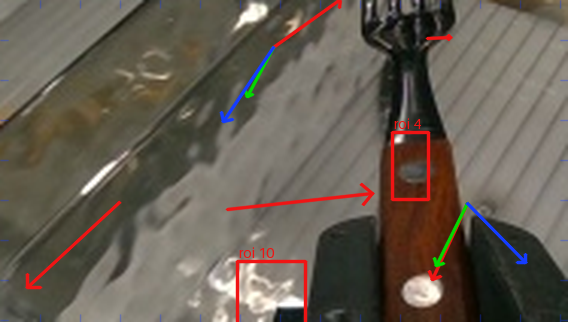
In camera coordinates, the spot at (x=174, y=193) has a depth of 21.2 cm.
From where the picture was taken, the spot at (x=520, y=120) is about 26.9 cm away.
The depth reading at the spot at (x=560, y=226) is 23.4 cm.
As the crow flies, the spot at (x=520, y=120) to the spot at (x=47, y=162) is 18.1 cm.
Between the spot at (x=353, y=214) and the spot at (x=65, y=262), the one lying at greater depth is the spot at (x=353, y=214).
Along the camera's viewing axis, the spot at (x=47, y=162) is 21.7 cm out.
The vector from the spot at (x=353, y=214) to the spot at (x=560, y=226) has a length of 7.8 cm.
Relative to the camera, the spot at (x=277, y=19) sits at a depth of 22.3 cm.
